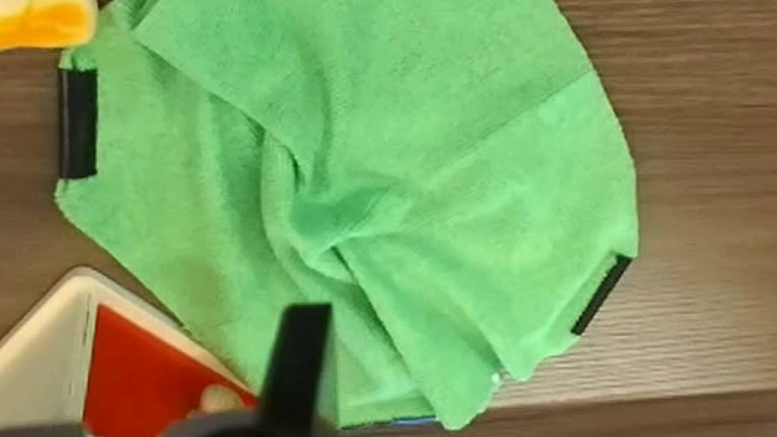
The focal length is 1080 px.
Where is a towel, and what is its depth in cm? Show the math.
Location: (362, 159)
Edges: (161, 302), (556, 7)
Apparent size = sqrt((556 - 161)^2 + (302 - 7)^2) = 493 px
Actual size: about 22.3 cm
Distance = focal length * actual size / apparent size = 1080 * 22.3 / 493 = 48.9 cm
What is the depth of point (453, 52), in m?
0.454
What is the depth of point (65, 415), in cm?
42.4
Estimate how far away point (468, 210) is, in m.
0.496
